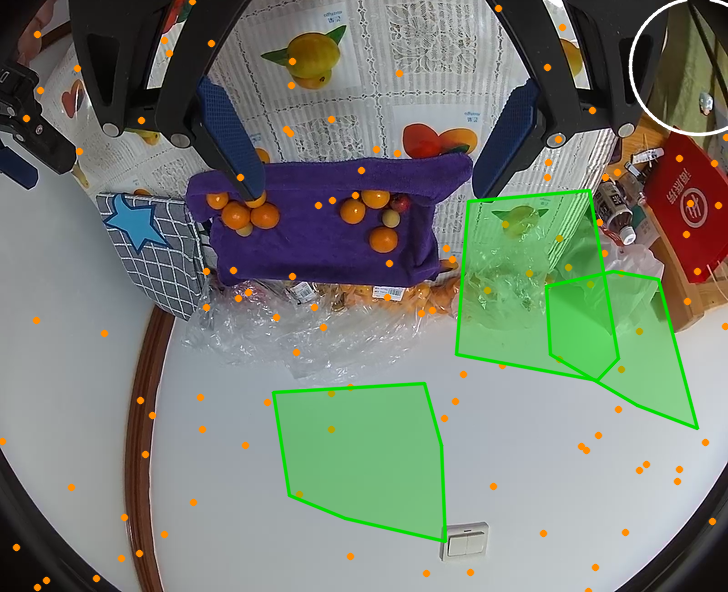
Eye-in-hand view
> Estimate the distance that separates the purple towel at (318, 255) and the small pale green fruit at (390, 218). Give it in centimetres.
about 16 centimetres
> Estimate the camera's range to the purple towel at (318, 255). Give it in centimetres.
about 47 centimetres
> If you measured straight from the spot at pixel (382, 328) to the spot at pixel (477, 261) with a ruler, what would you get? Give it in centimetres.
about 22 centimetres
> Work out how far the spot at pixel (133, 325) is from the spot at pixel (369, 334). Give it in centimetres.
about 65 centimetres
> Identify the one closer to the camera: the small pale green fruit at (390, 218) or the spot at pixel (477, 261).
the small pale green fruit at (390, 218)
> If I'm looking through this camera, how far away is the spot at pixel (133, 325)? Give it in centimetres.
about 56 centimetres
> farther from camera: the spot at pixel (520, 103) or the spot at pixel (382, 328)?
the spot at pixel (382, 328)
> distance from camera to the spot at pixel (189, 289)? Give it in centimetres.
about 49 centimetres
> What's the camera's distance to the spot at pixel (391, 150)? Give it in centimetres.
about 30 centimetres
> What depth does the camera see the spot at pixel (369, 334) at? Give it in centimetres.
about 55 centimetres
